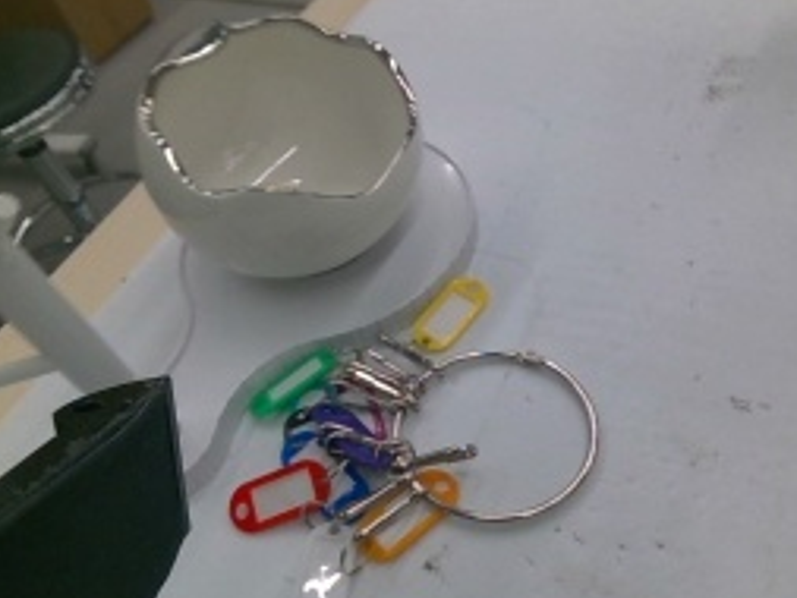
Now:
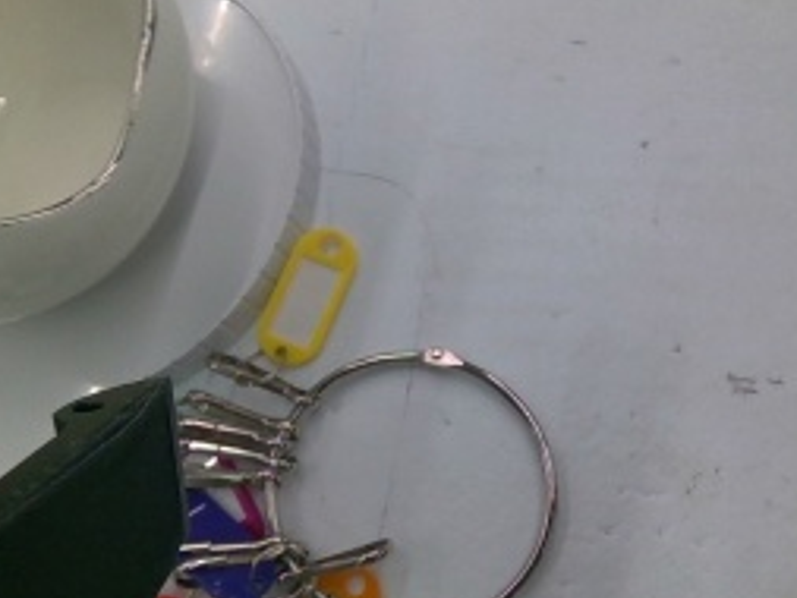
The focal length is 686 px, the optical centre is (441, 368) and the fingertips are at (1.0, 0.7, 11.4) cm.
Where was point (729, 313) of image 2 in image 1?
[736, 361]
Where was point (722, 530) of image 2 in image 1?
[715, 492]
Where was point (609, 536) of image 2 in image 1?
[631, 484]
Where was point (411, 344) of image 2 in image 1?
[514, 349]
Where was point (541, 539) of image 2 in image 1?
[582, 476]
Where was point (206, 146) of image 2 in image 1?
[408, 222]
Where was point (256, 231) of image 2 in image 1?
[429, 267]
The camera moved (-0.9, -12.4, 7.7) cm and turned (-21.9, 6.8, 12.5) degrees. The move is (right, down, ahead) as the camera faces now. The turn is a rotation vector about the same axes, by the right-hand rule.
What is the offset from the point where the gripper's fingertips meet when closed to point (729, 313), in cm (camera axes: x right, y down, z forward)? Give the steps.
Same point in image 1: (736, 361)
Lens distortion: small
With the camera's turn undone = (736, 361) rotated by (21.9, -6.8, -12.5) degrees = (629, 31)
Parallax in y = 31 - 313 = -282 px
Pixels from centre = 31 - 368 = -337 px
Depth = (focal length * move down - pixels from centre * move ahead) / parallax = (686 * (-12.4) - (-337) * 7.7) / (-282) = (-8506.4 - (-2594.9)) / (-282) = -5911.5 / (-282) = 21.0 cm
Right of the camera = (x - centre x) * depth / focal length = (729 - 441) * 21.0 / 686 = 8.8 cm
Down from the camera = (y - centre y) * depth / focal length = (313 - 368) * 21.0 / 686 = -1.7 cm
Offset = (right, down, depth) - fingertips = (8.8, -1.7, 21.0) - (1.0, 0.7, 11.4) = (7.8, -2.4, 9.6) cm
Would the fingertips close on that exact spot? no
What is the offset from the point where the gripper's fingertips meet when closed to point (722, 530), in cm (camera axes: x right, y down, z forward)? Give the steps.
Same point in image 1: (715, 492)
Lens distortion: small
With the camera's turn undone = (715, 492) rotated by (21.9, -6.8, -12.5) degrees = (620, 176)
Parallax in y = 176 - 530 = -354 px
Pixels from centre = 176 - 368 = -192 px
Depth = (focal length * move down - pixels from centre * move ahead) / parallax = (686 * (-12.4) - (-192) * 7.7) / (-354) = (-8506.4 - (-1478.4)) / (-354) = -7028 / (-354) = 19.9 cm
Right of the camera = (x - centre x) * depth / focal length = (722 - 441) * 19.9 / 686 = 8.2 cm
Down from the camera = (y - centre y) * depth / focal length = (530 - 368) * 19.9 / 686 = 4.7 cm
Offset = (right, down, depth) - fingertips = (8.2, 4.7, 19.9) - (1.0, 0.7, 11.4) = (7.2, 4.0, 8.5) cm
Would the fingertips close on that exact spot? no
